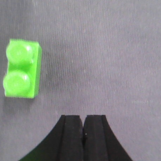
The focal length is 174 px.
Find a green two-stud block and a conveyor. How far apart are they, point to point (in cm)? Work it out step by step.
Green two-stud block: pixel (22, 69), depth ≈ 19.5 cm
Conveyor: pixel (130, 53), depth ≈ 24.3 cm
Offset across the image ≈ 13.6 cm
Depth offset = 24.3 − 19.5 = 4.8 cm
Distance = √(offset across the image² + depth offset²) = √(13.6² + 4.8²) = 14.4 cm
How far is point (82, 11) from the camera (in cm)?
24.1
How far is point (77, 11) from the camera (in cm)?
24.1
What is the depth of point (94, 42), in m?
0.242
